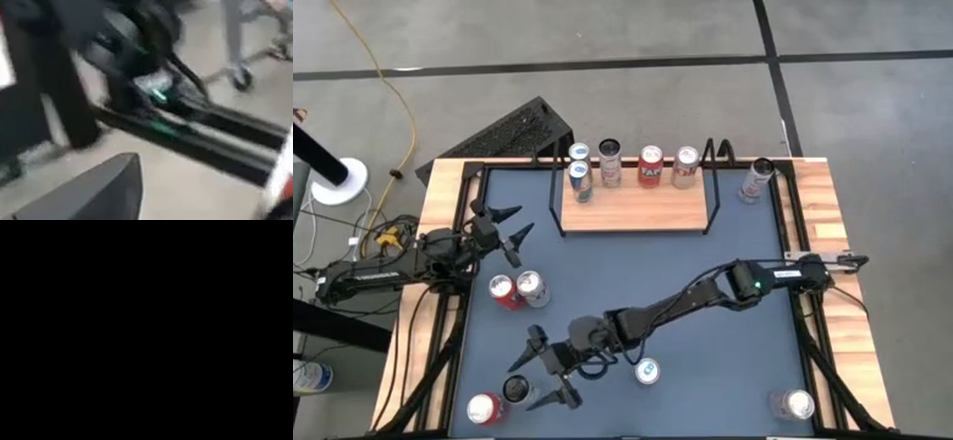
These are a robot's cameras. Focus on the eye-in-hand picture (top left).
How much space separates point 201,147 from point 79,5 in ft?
0.604

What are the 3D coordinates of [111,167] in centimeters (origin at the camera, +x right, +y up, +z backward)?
(-0.6, -1.1, -9.8)

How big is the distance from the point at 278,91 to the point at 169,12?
7.014 ft

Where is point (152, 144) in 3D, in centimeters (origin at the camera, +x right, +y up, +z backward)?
(0.8, -3.4, -49.6)

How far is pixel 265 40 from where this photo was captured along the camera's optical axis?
3.185 meters

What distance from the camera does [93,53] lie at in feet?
1.103

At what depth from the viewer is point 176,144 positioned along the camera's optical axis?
473mm

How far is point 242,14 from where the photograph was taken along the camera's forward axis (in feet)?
8.648

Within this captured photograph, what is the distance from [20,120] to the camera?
7.001 ft

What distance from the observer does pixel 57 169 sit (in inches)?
86.02

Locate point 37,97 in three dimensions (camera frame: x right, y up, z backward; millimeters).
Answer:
(-414, 50, -2138)

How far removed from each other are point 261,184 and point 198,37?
3079 mm

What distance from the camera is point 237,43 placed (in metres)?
2.689

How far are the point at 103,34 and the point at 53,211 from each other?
25.6 centimetres

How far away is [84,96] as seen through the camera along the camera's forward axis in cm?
43.0

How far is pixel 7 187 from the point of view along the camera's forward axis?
2.117 m

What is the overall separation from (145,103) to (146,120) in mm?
17
